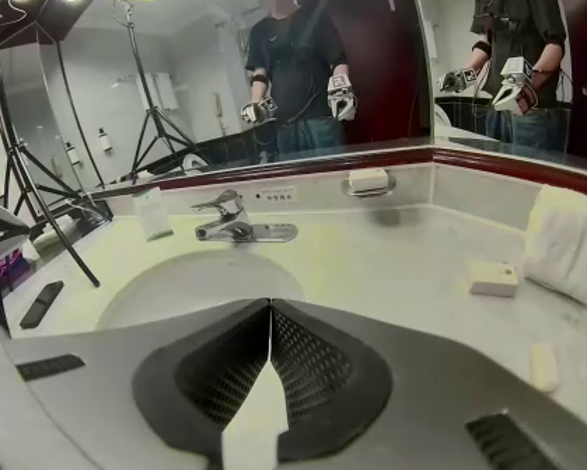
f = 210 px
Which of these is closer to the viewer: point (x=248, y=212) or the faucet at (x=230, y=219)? The faucet at (x=230, y=219)
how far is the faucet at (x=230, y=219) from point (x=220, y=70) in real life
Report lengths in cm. Approx. 185.5 cm
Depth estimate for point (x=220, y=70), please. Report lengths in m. Approx. 1.478 m
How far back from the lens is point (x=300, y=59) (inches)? Approx. 32.2 in
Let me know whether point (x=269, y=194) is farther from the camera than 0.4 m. Yes
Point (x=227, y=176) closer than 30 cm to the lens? No
